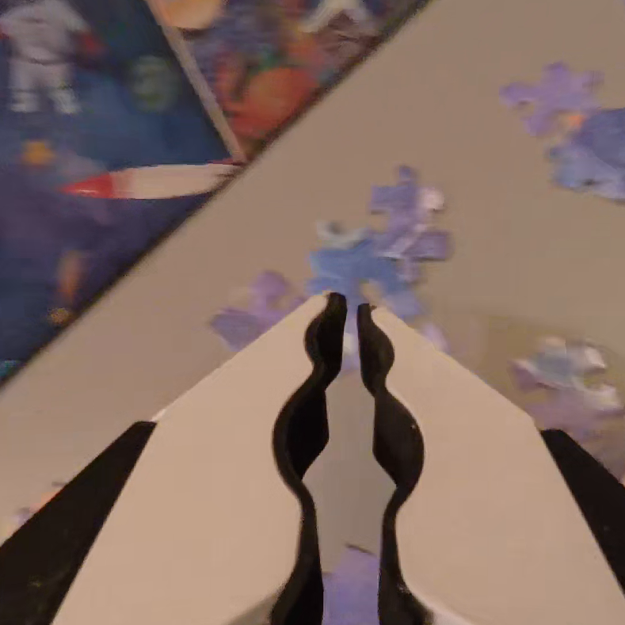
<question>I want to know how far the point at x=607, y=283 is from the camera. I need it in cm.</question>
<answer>22.1 cm</answer>
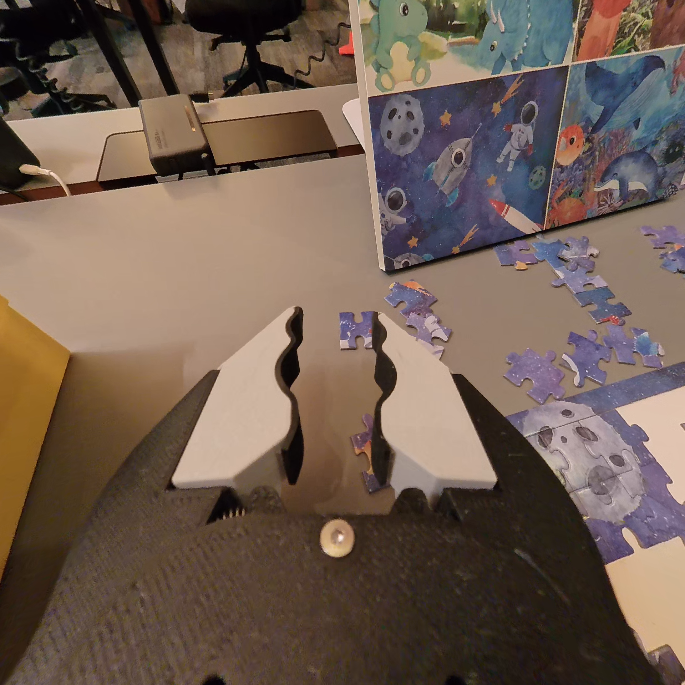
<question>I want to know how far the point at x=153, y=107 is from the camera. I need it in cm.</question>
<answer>34.0 cm</answer>
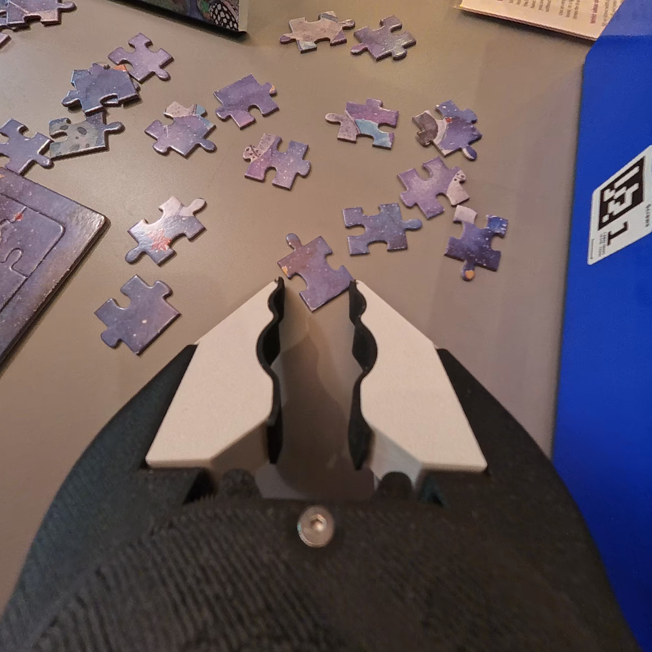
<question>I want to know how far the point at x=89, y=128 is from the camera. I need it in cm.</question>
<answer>17.5 cm</answer>
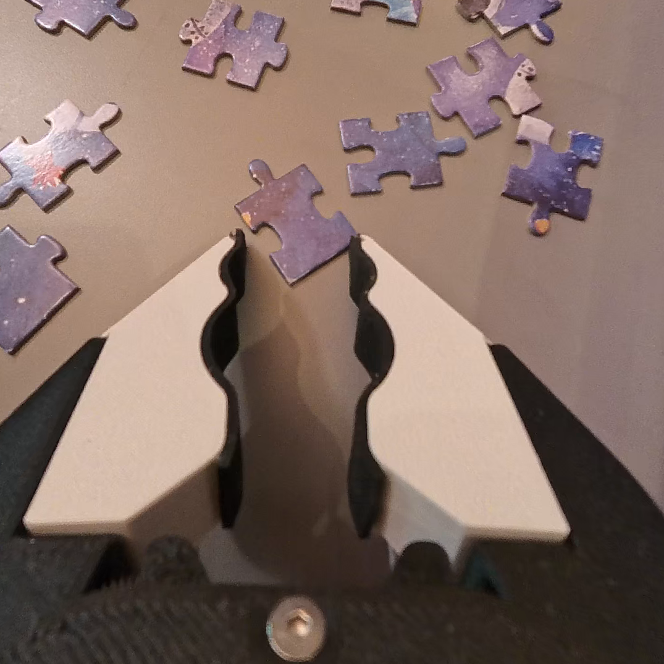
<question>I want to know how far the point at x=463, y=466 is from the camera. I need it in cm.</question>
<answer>7.4 cm</answer>
